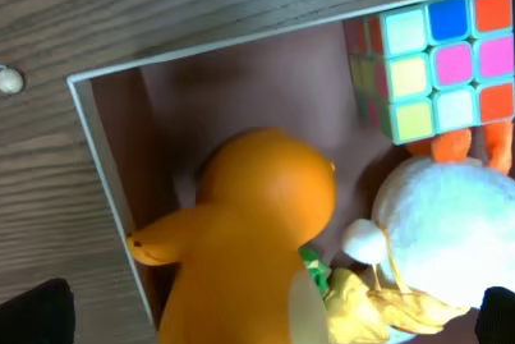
Operator: To drag a cursor across this photo from the white plush toy at (451, 209) to the orange toy at (244, 331), which way would you move the mouse, right or left?
Robot: left
Operator: Reading this photo left to right like a line of text, which comes first, the white plush toy at (451, 209) or the orange toy at (244, 331)?
Robot: the orange toy
Operator: If the picture loses rows of pixels from its bottom, does the orange toy at (244, 331) outlast the white plush toy at (451, 209)?
Robot: no
Operator: If the orange toy at (244, 331) and the white plush toy at (451, 209) swapped places, would the orange toy at (244, 331) end up farther from the camera than it is now?
Robot: yes
Operator: Dragging both straight at the camera, does the white plush toy at (451, 209) reach it before the orange toy at (244, 331)?
Robot: no
